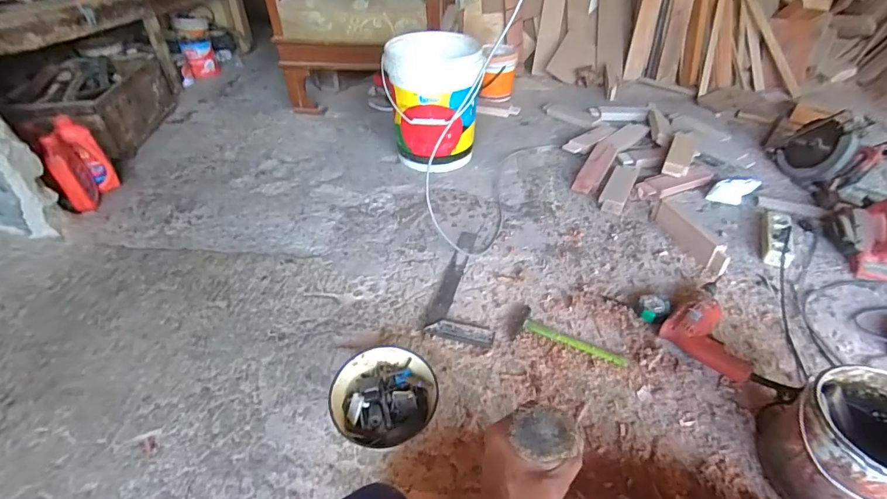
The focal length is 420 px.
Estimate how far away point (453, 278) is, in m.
1.034
